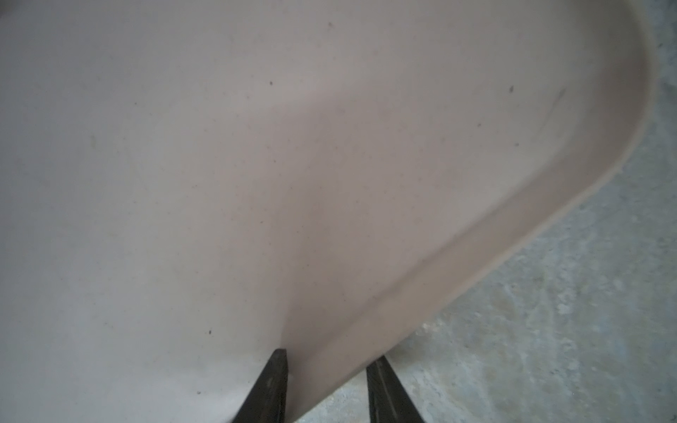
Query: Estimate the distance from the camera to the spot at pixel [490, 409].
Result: 106 mm
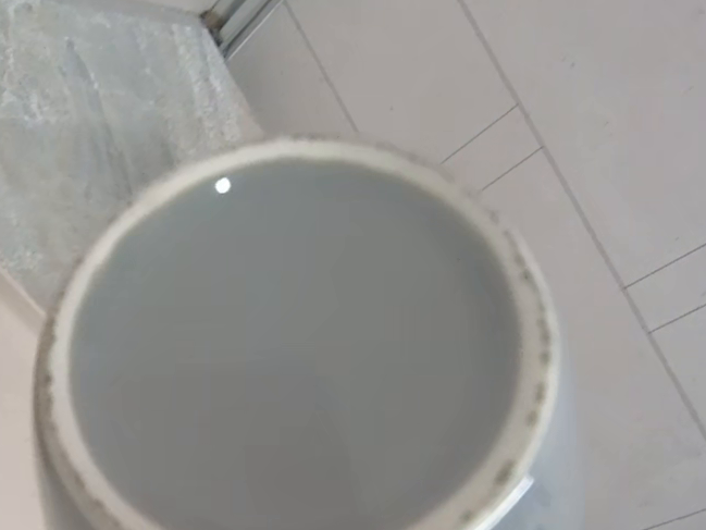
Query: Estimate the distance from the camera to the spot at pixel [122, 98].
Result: 515 mm
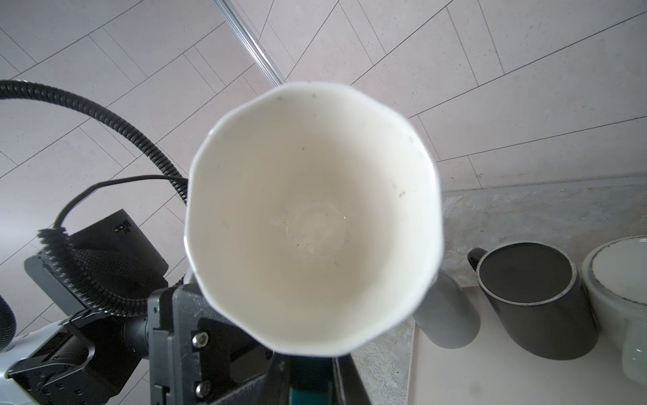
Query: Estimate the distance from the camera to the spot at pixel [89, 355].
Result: 170 mm
